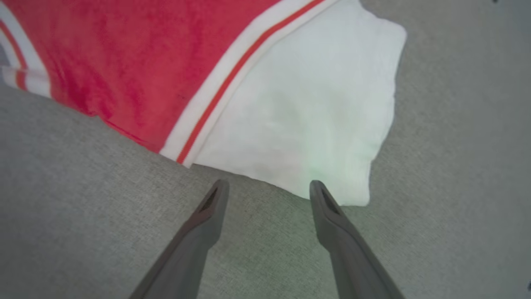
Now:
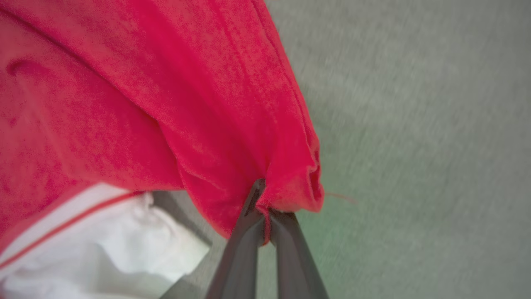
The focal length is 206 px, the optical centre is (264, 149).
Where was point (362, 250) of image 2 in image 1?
[406, 223]
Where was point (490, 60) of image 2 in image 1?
[490, 113]
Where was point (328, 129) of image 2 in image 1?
[403, 120]
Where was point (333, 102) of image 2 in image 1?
[408, 103]
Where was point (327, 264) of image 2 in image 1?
[380, 229]
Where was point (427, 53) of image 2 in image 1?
[460, 94]
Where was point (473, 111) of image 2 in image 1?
[479, 141]
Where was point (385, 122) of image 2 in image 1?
[434, 129]
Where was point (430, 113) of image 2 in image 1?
[458, 133]
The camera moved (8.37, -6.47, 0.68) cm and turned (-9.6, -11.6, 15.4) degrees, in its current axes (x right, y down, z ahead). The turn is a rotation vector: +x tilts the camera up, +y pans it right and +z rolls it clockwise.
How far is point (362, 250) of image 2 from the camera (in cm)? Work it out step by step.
Match in image 1: (406, 223)
Lens distortion: small
Corrected for the turn = (406, 223) rotated by (9.6, 11.6, -15.4) degrees = (485, 145)
Shift in x = 485 − 362 = 123 px
Pixels from centre = 485 − 264 = 221 px
Depth = (focal length × move right − pixels from centre × move ahead) / shift = (206 × 8.37 − 221 × 0.68) / 123 = (1724.22 − 150.28) / 123 = 1573.94 / 123 = 12.8 cm
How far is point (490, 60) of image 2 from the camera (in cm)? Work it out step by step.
Match in image 1: (490, 113)
Lens distortion: too large to triangulate
Depth ≈ 11.8 cm
